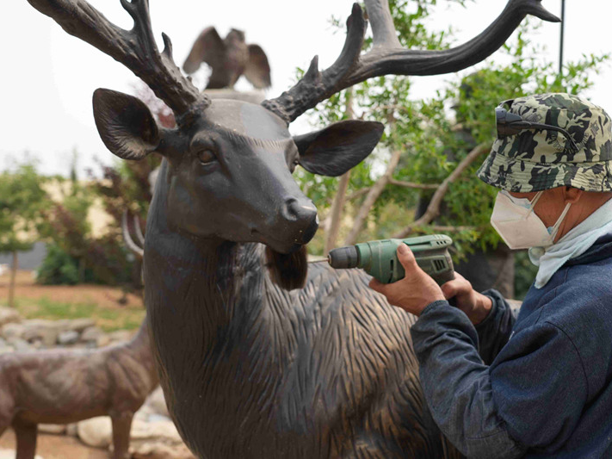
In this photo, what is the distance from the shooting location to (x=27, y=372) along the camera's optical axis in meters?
5.14

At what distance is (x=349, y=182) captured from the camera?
16.0 feet

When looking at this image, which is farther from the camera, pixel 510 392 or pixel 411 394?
pixel 411 394

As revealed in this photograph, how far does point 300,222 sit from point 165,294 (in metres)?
0.65

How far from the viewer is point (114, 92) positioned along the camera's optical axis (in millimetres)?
1988

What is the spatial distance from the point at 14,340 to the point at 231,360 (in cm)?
1058

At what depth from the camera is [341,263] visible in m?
1.80

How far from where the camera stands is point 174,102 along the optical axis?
6.78 ft

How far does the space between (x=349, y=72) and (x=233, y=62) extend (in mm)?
4373

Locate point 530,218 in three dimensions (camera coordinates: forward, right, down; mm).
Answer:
(1654, 616, -31)

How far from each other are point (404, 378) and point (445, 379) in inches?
26.6

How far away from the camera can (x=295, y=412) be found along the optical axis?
83.3 inches

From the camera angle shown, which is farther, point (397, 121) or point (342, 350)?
point (397, 121)

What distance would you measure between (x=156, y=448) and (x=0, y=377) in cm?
181

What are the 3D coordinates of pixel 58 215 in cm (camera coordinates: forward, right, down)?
(1228, -514, -29)

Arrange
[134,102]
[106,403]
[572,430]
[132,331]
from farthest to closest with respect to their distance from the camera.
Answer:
[132,331], [106,403], [134,102], [572,430]

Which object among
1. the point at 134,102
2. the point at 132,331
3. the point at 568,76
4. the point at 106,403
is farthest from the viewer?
the point at 132,331

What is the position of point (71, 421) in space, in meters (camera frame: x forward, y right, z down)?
(5.35, -2.12, 1.74)

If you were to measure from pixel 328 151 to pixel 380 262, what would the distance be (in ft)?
2.56

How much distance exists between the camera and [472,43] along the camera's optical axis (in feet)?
8.71

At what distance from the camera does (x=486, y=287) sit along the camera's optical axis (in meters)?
5.68

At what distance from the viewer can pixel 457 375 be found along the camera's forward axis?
5.11 ft

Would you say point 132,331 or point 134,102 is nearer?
point 134,102
